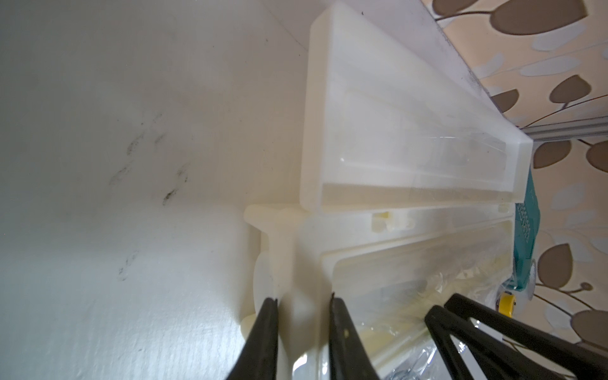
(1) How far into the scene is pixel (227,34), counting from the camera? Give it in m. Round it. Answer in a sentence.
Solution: Pixel (227,34) has a depth from the camera of 0.14 metres.
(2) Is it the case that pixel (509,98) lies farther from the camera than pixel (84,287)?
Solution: yes
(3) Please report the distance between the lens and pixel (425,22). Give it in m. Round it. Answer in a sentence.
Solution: The camera sees pixel (425,22) at a depth of 0.28 metres.
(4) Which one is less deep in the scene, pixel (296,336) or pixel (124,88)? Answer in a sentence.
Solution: Looking at pixel (296,336) and pixel (124,88), what sits nearer the lens is pixel (296,336).
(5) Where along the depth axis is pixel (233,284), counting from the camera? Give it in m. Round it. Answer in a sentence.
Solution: From the look of it, pixel (233,284) is 0.15 metres from the camera.
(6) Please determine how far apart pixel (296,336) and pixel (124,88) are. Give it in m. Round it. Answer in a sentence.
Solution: From pixel (296,336) to pixel (124,88) it is 0.14 metres.
